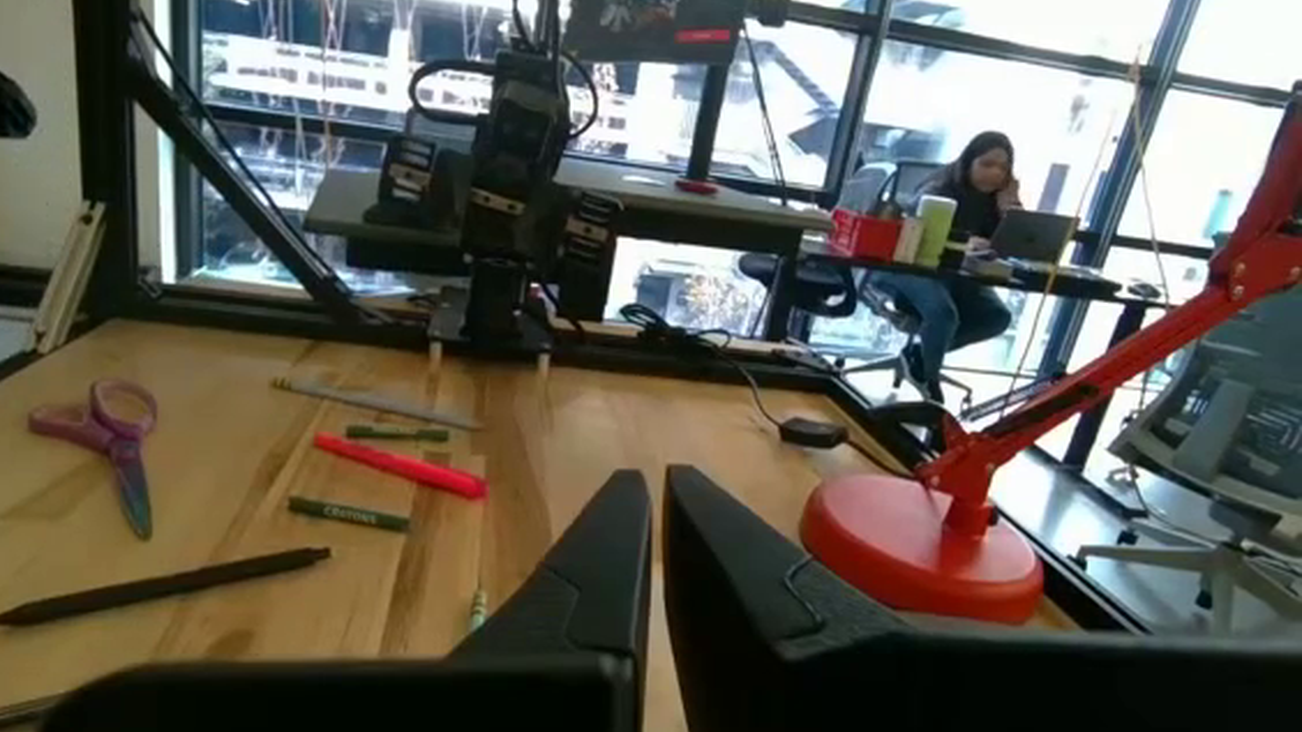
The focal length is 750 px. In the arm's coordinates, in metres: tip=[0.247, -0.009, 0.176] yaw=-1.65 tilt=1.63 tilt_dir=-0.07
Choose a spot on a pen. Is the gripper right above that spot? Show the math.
Pen: at (98, 599)
Spot straight below the gripper: below the image
Gap right in the image: about -0.209 m
Gap up in the image: about 0.198 m
Image right, in the arm's axes = (cos(yaw), sin(yaw)) = (cos(-1.65), sin(-1.65)) = (-0.079, -0.997)
Image up, in the arm's axes = (-sin(yaw), cos(yaw)) = (0.997, -0.079)
Move = gap right * image right + gap up * image up = -0.209 * (-0.079, -0.997) + 0.198 * (0.997, -0.079) = (0.214, 0.193) m
New position = tip + move = (0.247, -0.009) + (0.214, 0.193) = (0.461, 0.184) m
Length of the move = sqrt(0.214^2 + 0.193^2) = 0.288 m
Lined up (within 0.02 m)? 0.288 >= 0.02, so no
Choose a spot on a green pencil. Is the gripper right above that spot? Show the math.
Green pencil: at (324, 509)
Spot straight below the gripper: below the image
Gap right in the image: about -0.138 m
Gap up in the image: about 0.301 m
Image right, in the arm's axes = (cos(yaw), sin(yaw)) = (cos(-1.65), sin(-1.65)) = (-0.079, -0.997)
Image up, in the arm's axes = (-sin(yaw), cos(yaw)) = (0.997, -0.079)
Move = gap right * image right + gap up * image up = -0.138 * (-0.079, -0.997) + 0.301 * (0.997, -0.079) = (0.311, 0.114) m
New position = tip + move = (0.247, -0.009) + (0.311, 0.114) = (0.558, 0.105) m
Length of the move = sqrt(0.311^2 + 0.114^2) = 0.331 m
Lined up (within 0.02 m)? 0.331 >= 0.02, so no
